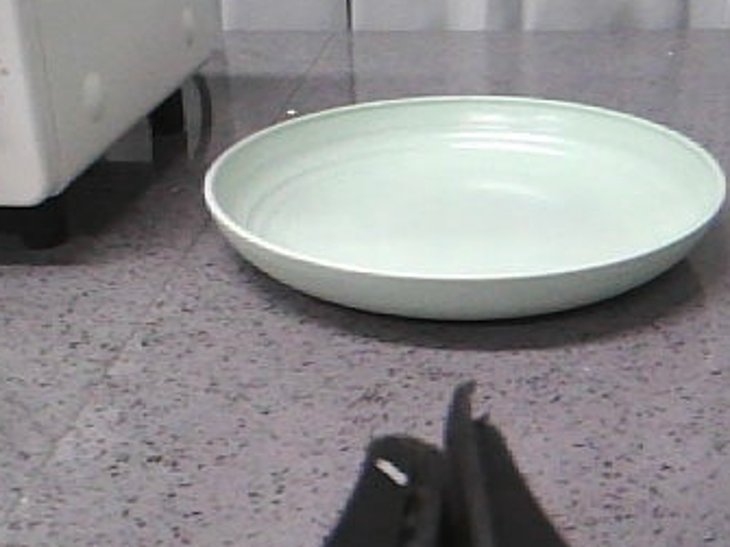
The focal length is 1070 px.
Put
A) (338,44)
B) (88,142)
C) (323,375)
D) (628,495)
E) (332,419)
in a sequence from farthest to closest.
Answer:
(338,44)
(88,142)
(323,375)
(332,419)
(628,495)

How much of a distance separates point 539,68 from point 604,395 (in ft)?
1.25

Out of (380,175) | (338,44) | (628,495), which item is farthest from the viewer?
(338,44)

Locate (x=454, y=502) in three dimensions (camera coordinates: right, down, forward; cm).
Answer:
(0.8, 2.0, 9.7)

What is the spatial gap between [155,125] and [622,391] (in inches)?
12.25

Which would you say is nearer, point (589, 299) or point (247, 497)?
point (247, 497)

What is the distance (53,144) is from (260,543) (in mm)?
190

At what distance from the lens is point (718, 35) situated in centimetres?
71.5

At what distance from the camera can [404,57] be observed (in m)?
0.69

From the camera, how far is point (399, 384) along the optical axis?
1.063ft

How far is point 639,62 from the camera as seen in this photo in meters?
0.66

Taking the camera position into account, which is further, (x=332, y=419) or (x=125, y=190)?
(x=125, y=190)

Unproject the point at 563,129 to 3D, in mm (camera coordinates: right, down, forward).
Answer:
(89, -65, 478)

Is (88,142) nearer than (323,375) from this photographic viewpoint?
No

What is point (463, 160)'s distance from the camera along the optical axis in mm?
481

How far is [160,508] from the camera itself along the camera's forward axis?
0.28m

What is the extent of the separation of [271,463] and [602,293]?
0.12 m

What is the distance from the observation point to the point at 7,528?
27.3cm

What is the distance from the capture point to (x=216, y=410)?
12.42 inches

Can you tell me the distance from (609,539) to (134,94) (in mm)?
291

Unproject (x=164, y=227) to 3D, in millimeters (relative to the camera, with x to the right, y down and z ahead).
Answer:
(-81, -19, 441)

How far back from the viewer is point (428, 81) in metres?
0.64

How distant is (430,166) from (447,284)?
0.523 feet
